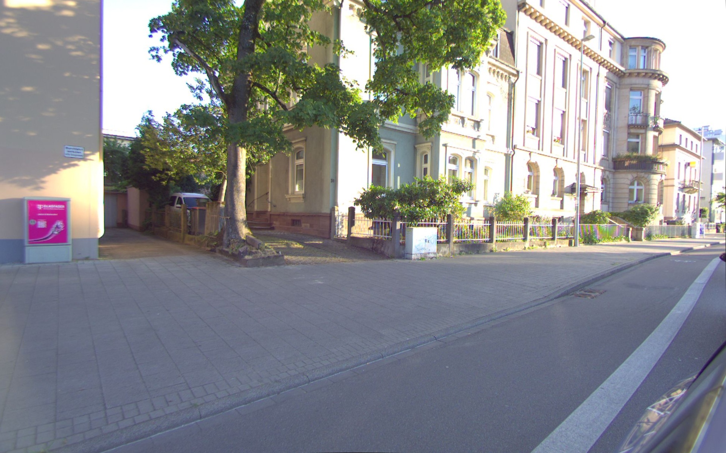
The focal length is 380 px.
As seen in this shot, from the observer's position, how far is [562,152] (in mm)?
25980

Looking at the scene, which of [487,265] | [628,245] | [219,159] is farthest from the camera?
[628,245]

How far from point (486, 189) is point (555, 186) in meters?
9.42

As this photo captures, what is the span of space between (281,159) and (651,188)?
3156 centimetres

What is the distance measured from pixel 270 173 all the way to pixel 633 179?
3029cm

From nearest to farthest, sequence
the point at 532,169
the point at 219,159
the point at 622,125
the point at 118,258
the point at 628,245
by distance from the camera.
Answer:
the point at 118,258, the point at 219,159, the point at 628,245, the point at 532,169, the point at 622,125

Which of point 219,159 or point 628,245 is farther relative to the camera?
point 628,245

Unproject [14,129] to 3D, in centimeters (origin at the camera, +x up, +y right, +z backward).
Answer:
(184, -709, -774)

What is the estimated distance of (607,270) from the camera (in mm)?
10746

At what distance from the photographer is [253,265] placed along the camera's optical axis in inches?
342

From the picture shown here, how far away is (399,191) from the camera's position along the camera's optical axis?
463 inches

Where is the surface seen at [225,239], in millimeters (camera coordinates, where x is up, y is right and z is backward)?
(-446, -3543, -9991)

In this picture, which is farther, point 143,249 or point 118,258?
point 143,249

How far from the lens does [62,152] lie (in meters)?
8.24

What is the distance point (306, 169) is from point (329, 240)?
3.72 metres

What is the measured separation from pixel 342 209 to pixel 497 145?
11.3 metres

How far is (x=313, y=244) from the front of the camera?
41.8 ft

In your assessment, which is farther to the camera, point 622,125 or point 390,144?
point 622,125

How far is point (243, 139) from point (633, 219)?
28.9 metres

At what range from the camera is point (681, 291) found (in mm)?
8289

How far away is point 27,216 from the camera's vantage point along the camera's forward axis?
301 inches

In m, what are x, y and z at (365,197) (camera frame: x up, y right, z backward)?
(0.80, 0.26, -12.66)

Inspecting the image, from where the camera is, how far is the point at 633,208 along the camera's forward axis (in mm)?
27414
